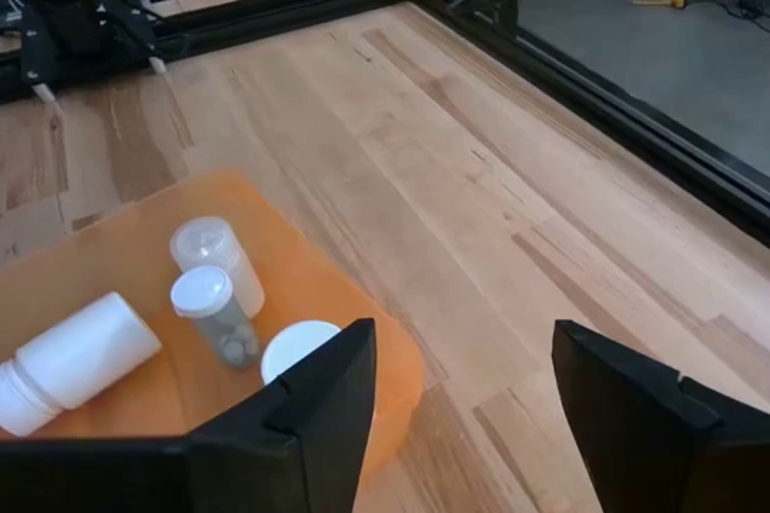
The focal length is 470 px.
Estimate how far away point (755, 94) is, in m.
2.147
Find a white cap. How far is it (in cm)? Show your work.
Position in the image: (303, 335)
Edge pixels: (261, 366), (324, 321)
Span in the image = √((324 - 261)² + (366 - 321)²) = 77 px
Actual span ≈ 2.9 cm
Depth = focal length × actual span / span in the image = 470 × 2.9 / 77 = 17.7 cm
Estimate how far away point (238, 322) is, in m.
0.235
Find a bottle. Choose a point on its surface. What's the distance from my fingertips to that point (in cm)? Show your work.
Where the fingertips would meet: pixel (473, 337), depth ≈ 10.9 cm
Bottle: pixel (206, 244), depth ≈ 23.5 cm
Forward = object depth - fingertip depth = 23.5 - 10.9 = 12.6 cm
Right of the fingertips ≈ -12.3 cm
Down from the fingertips ≈ -2.6 cm
Straight-line distance = √(forward² + right² + down²) = √(12.6² + (-12.3)² + (-2.6)²) = 17.8 cm
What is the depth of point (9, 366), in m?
0.216
